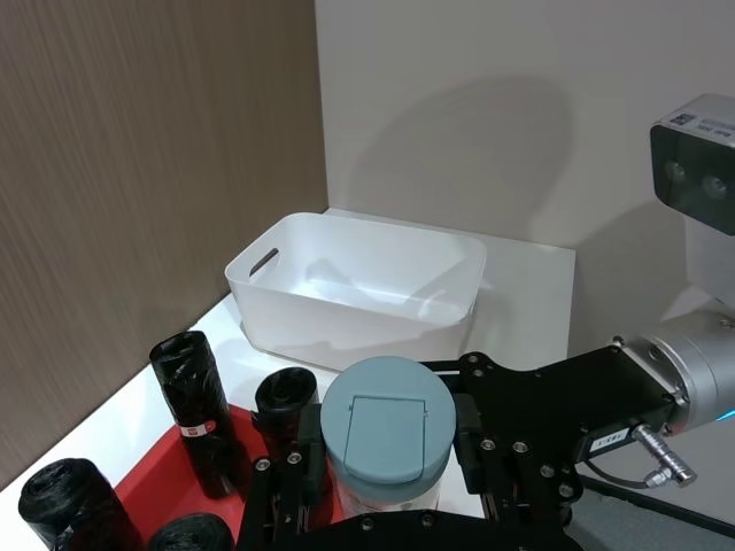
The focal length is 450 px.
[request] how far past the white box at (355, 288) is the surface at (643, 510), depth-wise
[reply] I'd say 318 mm.
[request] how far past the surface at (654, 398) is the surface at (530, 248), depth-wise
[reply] I'd say 576 mm.
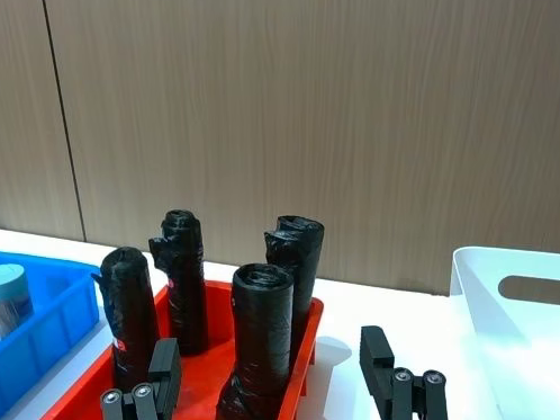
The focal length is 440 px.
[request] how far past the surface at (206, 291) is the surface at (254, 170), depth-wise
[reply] I'd say 122 mm.
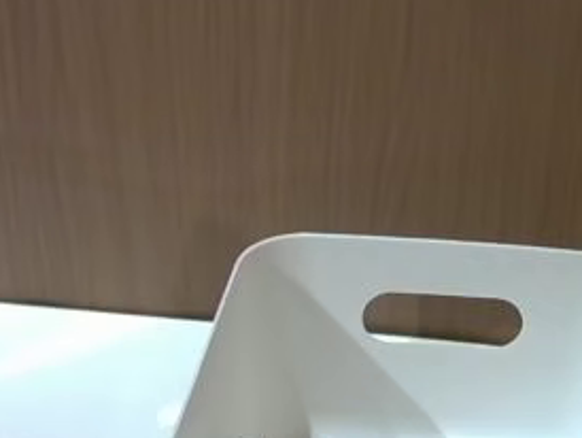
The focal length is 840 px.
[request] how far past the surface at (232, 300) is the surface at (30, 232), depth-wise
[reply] I'd say 167 mm.
